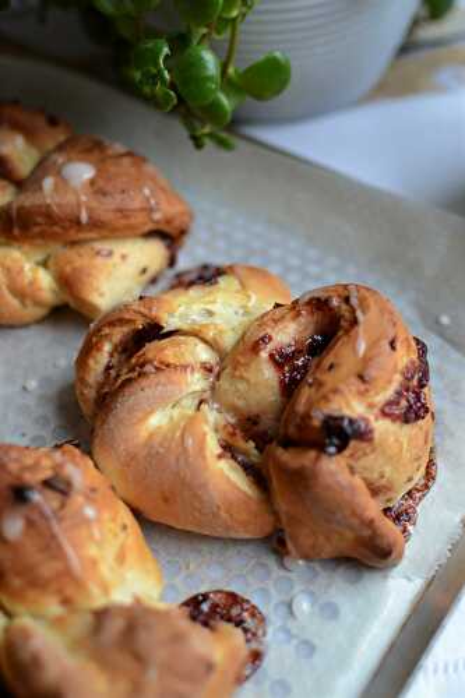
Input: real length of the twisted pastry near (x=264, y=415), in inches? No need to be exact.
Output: 5 in
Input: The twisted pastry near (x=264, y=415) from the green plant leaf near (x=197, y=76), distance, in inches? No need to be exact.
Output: 5 in
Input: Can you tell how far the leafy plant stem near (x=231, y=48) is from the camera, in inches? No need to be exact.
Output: 23 in
